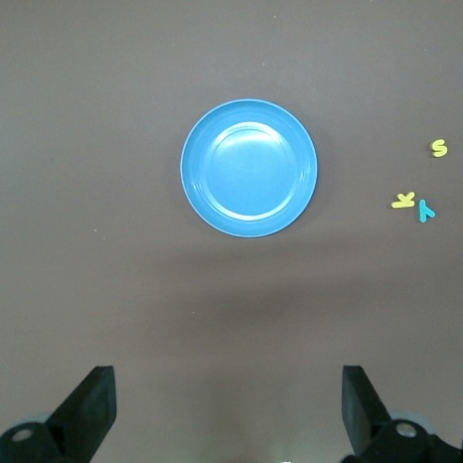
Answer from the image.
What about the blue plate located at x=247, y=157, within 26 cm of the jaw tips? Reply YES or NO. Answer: NO
